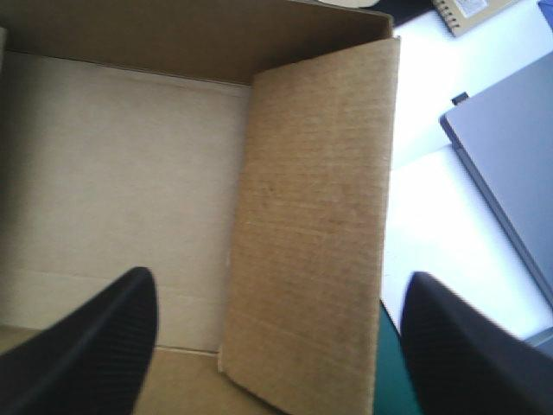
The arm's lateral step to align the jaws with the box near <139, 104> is 10 centimeters left.
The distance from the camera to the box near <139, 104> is 30 centimeters.
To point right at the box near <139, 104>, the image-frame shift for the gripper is up.
